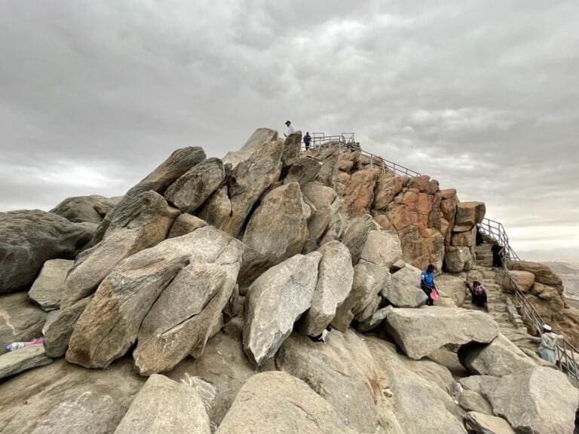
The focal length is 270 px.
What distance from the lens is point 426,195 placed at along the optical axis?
124 ft

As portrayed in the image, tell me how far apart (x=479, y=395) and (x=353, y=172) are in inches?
1338

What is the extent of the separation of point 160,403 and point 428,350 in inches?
461

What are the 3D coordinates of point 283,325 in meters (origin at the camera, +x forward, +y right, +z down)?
(9.24, -0.19, 3.73)

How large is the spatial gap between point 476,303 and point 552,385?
1827cm

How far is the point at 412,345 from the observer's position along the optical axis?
1270 centimetres

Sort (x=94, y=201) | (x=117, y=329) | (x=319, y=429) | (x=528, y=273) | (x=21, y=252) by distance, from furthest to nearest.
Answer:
(x=528, y=273) > (x=94, y=201) > (x=21, y=252) > (x=117, y=329) > (x=319, y=429)

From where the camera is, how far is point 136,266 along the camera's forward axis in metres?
8.14

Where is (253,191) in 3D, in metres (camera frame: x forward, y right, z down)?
(13.18, -1.75, -1.27)

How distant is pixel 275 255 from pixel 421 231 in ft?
99.7

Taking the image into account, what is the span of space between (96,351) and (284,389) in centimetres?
507

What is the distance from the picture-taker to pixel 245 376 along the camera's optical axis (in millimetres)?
8391

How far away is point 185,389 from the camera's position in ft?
21.1

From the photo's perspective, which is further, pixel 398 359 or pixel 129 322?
pixel 398 359

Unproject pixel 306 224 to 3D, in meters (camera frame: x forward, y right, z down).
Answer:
(14.32, 0.90, 0.38)

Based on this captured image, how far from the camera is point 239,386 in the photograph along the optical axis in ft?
26.1

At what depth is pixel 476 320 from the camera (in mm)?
13484

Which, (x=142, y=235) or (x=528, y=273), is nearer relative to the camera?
(x=142, y=235)

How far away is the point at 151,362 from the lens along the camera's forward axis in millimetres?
7344

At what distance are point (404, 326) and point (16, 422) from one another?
44.6ft

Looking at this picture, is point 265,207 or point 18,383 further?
point 265,207

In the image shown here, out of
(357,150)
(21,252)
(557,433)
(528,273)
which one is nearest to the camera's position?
(557,433)

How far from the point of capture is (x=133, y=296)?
7539mm
